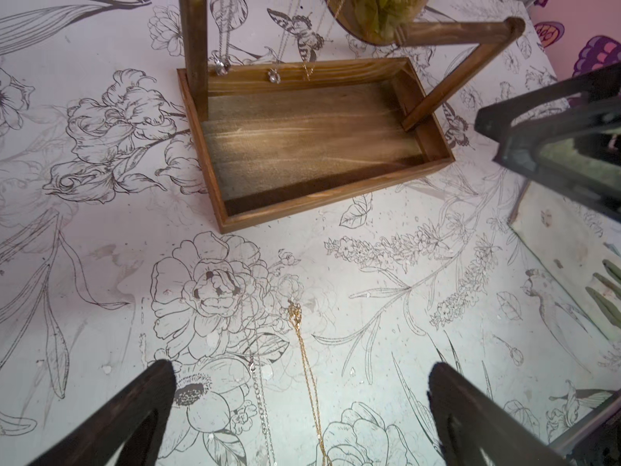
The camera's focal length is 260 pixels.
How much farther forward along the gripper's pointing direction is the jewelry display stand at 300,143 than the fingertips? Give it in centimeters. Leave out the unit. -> 25.8
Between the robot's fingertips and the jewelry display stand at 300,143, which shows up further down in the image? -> the robot's fingertips
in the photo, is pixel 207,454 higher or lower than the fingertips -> lower
